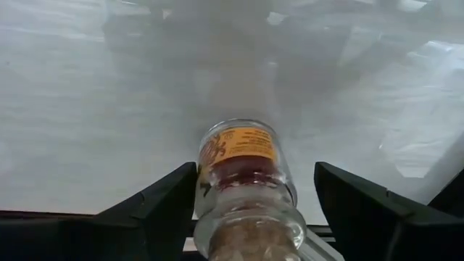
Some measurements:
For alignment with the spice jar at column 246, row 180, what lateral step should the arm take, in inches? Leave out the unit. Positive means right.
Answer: -0.3
